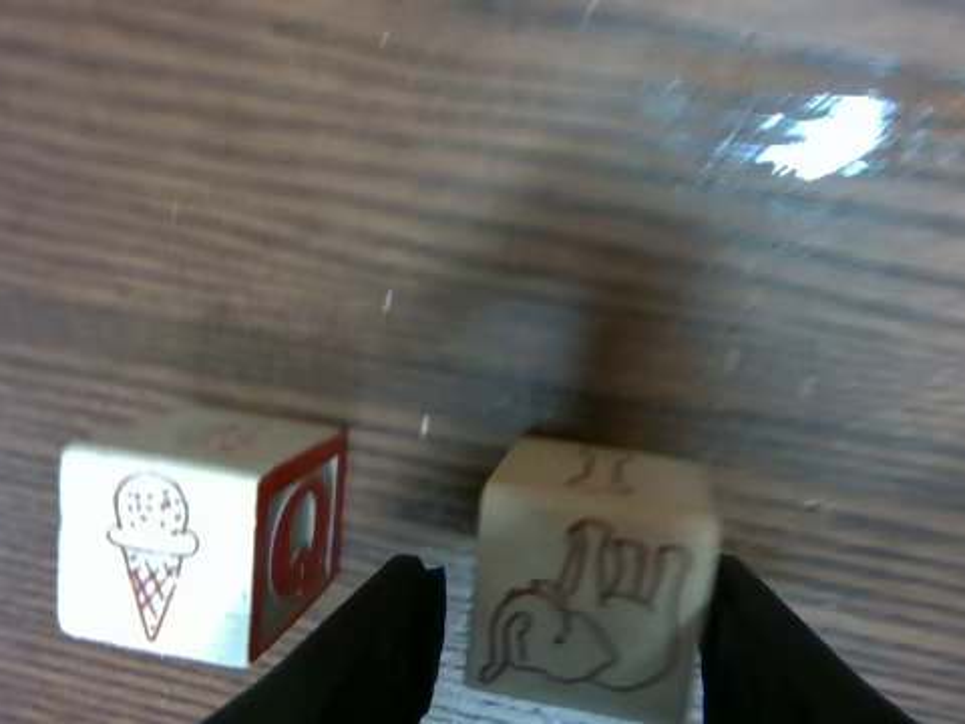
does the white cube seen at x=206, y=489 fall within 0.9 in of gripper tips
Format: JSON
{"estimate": false}

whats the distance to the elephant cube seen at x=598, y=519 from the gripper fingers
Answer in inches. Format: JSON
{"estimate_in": 0.8}

